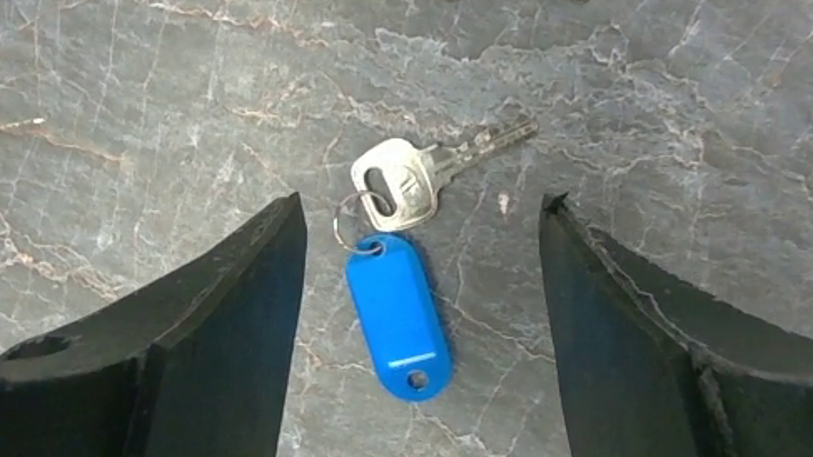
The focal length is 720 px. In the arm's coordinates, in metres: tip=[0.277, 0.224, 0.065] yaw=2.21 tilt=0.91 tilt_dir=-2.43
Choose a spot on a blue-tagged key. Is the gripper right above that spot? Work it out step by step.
Blue-tagged key: at (386, 274)
Spot straight below the gripper: (441, 194)
Gap right in the picture ≈ -0.015 m
Gap up in the picture ≈ -0.021 m
Picture right, in the arm's axes = (cos(yaw), sin(yaw)) = (cos(2.21), sin(2.21)) = (-0.597, 0.803)
Picture up, in the arm's axes = (-sin(yaw), cos(yaw)) = (-0.803, -0.597)
Move = gap right × picture right + gap up × picture up = -0.015 × (-0.597, 0.803) + (-0.021) × (-0.803, -0.597) = (0.026, 0.000) m
New position = tip + move = (0.277, 0.224) + (0.026, 0.000) = (0.303, 0.224) m
Length of the move = √(0.026² + 0.000²) = 0.026 m
Lined up (within 0.02 m)? 0.026 ≥ 0.02, so no
